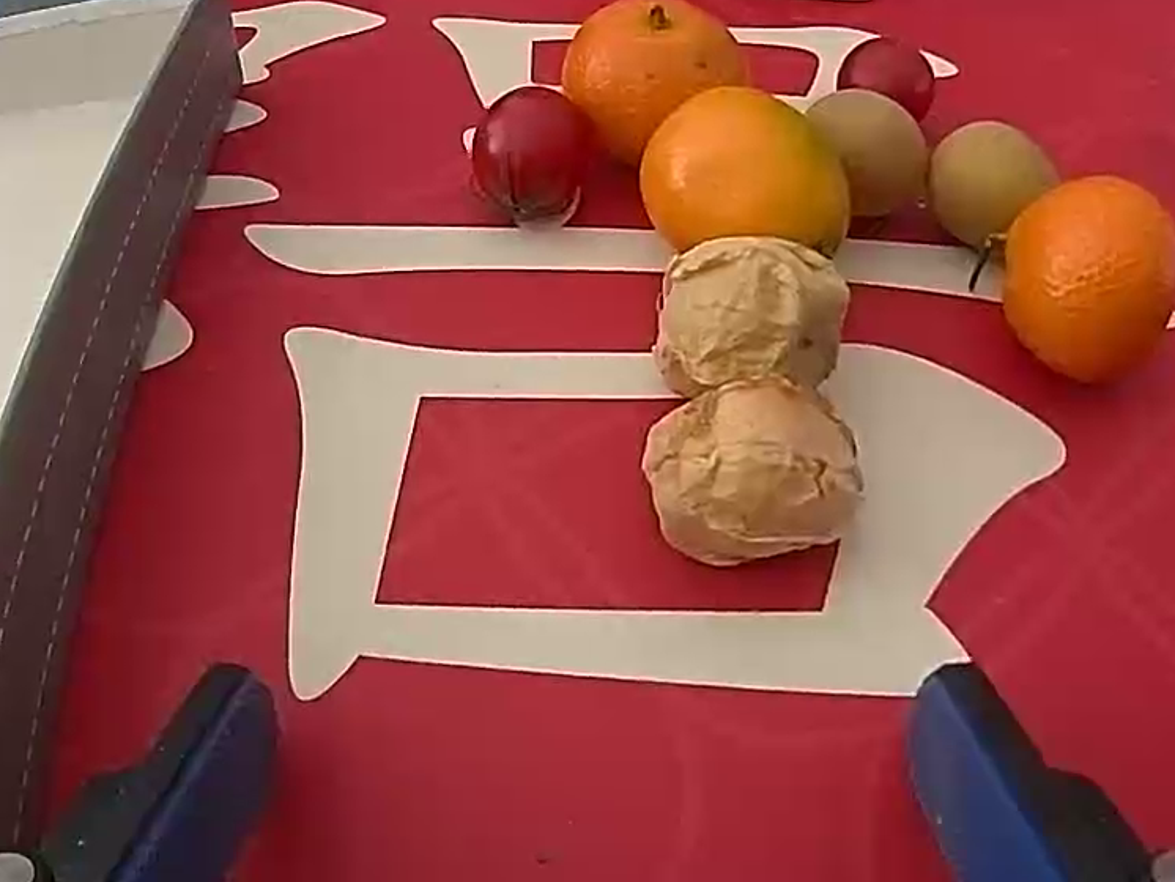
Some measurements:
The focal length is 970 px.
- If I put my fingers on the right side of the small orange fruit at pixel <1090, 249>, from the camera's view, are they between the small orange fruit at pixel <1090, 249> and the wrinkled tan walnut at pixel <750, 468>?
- No.
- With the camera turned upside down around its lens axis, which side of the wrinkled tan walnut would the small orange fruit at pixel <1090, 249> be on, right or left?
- Left.
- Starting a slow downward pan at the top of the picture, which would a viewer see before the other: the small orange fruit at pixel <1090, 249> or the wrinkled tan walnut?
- The small orange fruit.
